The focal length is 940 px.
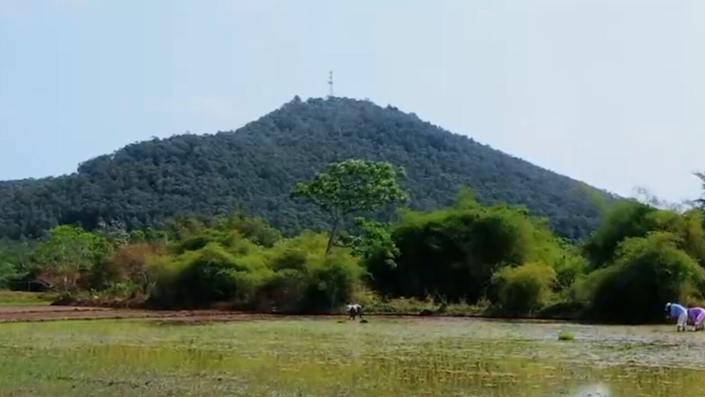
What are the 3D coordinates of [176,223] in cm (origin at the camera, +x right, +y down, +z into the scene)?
(-1093, 152, 5812)

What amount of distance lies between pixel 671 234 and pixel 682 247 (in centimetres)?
111

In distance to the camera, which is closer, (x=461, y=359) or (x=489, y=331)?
(x=461, y=359)

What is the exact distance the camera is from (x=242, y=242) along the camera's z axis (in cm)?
4481

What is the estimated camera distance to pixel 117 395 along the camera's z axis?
38.9 feet

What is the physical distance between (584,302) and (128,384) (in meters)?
22.4

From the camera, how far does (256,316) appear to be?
35.4 metres

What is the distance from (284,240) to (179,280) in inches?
415

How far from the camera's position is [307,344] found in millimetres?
19938

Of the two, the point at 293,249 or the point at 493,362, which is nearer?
the point at 493,362

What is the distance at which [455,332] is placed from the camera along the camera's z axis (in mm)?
24594

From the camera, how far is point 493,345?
64.5 feet

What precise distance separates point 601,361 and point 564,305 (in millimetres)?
17660

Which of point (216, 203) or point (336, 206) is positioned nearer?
point (336, 206)

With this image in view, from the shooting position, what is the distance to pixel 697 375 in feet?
45.6

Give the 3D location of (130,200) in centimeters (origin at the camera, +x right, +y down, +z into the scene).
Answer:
(-1787, 20, 7544)

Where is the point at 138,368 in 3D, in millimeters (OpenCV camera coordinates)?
(-3473, 2758, 15188)

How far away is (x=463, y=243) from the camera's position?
39250 millimetres

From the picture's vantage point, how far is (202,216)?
211ft

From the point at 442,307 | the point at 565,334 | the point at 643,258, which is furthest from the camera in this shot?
the point at 442,307

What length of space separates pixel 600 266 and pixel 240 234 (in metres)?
19.8

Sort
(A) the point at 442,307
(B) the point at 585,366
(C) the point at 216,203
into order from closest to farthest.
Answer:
(B) the point at 585,366 < (A) the point at 442,307 < (C) the point at 216,203

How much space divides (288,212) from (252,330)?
158 feet
